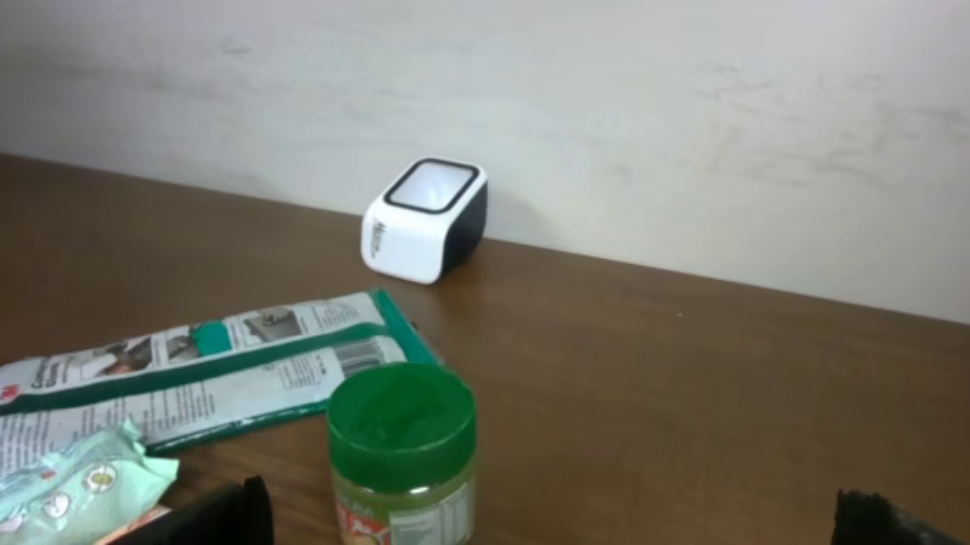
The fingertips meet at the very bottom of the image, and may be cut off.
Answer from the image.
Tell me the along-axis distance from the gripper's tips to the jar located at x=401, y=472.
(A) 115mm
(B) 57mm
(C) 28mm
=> A
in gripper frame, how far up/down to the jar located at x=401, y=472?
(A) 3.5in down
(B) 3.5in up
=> A
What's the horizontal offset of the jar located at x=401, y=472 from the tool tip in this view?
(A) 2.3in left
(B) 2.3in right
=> A
